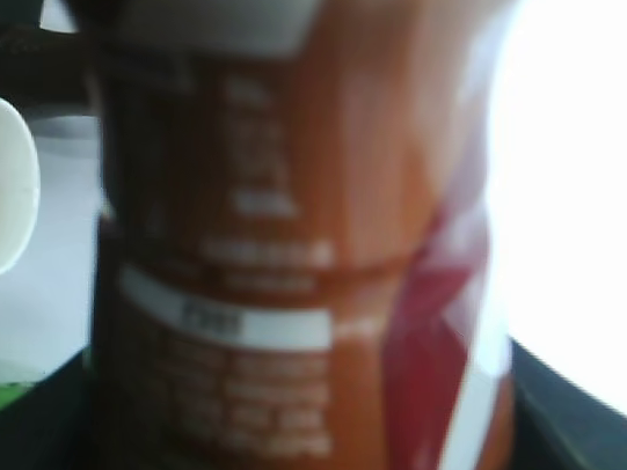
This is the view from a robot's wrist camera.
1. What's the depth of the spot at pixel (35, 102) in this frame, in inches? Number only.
13.9
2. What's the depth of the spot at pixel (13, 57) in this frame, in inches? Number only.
13.7
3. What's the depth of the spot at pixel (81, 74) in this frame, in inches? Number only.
13.6
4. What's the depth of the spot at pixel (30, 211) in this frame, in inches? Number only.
11.8
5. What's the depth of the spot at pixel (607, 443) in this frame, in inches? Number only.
2.6
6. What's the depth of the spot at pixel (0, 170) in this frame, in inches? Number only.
11.6
